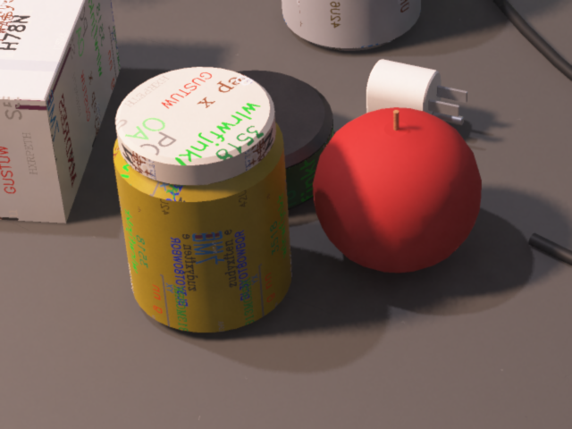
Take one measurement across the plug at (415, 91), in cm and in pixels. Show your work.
True span ≈ 5.2 cm
Opposite edges: (367, 85), (466, 98)
Span in the image = √((466 - 367)² + (98 - 85)²) = 100 px
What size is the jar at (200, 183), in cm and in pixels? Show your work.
True span ≈ 12.2 cm
Opposite edges: (193, 68), (210, 332)
Span in the image = √((210 - 193)² + (332 - 68)²) = 265 px
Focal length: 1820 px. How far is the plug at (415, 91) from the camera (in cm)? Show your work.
Depth = focal length · true span / span in the image = 1820 · 5.2 / 100 = 94.6 cm
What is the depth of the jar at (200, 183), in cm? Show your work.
Depth = focal length · true span / span in the image = 1820 · 12.2 / 265 = 83.8 cm
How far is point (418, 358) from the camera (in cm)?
83.3
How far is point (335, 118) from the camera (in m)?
0.972
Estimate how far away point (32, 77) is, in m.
0.880
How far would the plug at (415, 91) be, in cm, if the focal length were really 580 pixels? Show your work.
Depth = focal length · true span / span in the image = 580 · 5.2 / 100 = 30.2 cm
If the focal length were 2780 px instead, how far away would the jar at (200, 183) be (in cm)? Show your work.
Depth = focal length · true span / span in the image = 2780 · 12.2 / 265 = 128.0 cm
